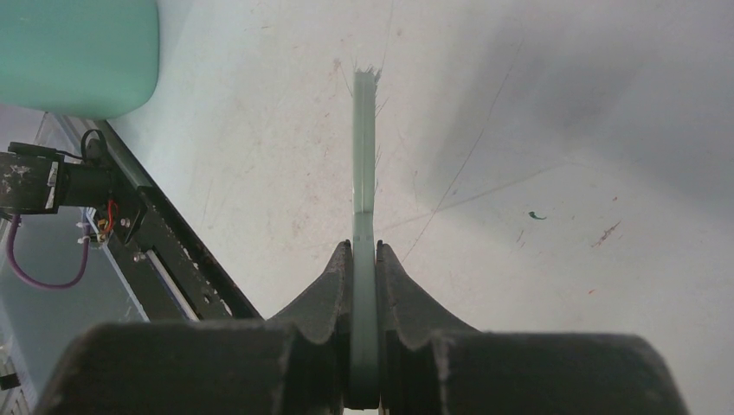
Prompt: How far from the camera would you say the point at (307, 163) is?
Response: 38.6 cm.

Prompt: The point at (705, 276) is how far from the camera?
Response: 22.6 cm.

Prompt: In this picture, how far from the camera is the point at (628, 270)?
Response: 24.5 cm.

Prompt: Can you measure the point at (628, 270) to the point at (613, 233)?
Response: 2.6 cm.

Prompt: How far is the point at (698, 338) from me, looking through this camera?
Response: 22.6 cm.

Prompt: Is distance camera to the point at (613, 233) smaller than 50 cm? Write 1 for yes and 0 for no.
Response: 1

